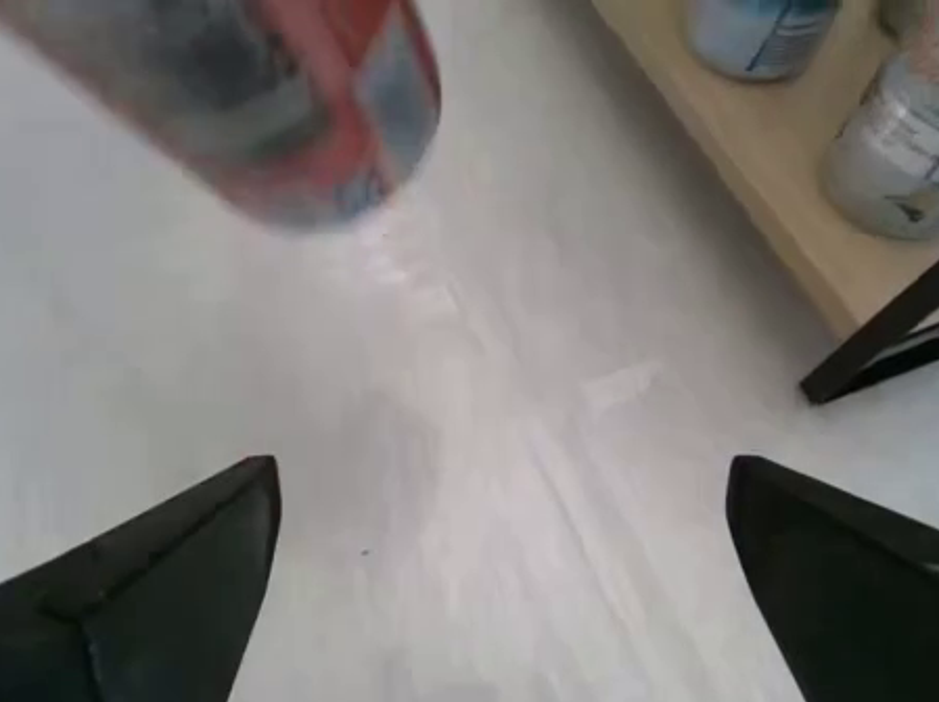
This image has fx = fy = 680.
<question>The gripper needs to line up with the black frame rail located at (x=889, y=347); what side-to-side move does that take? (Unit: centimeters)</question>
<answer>Right: 14.2 centimeters</answer>
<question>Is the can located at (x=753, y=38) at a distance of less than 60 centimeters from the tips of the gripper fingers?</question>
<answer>Yes</answer>
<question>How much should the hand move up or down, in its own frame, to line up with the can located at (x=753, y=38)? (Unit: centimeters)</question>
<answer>Up: 8.6 centimeters</answer>
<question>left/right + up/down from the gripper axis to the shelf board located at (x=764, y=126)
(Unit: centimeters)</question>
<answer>Right: 11.9 centimeters, up: 5.3 centimeters</answer>
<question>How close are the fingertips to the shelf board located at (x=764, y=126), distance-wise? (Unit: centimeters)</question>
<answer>23.6 centimeters</answer>
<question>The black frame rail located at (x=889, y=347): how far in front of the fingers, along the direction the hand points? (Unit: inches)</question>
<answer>4.8 inches</answer>
